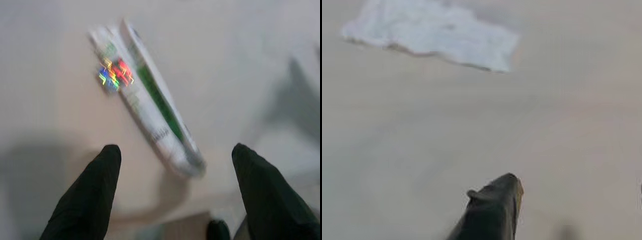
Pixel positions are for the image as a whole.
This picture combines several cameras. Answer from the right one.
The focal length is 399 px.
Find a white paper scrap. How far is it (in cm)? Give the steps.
Position in the image: (426, 25)
Opposite edges: (362, 7), (518, 39)
Apparent size = sqrt((518 - 362)^2 + (39 - 7)^2) = 159 px
True size ≈ 9.4 cm
Distance from the camera = focal length * true size / apparent size = 399 * 9.4 / 159 = 23.6 cm
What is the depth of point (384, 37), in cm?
21.8
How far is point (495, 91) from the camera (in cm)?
20.5
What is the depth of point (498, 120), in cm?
19.3
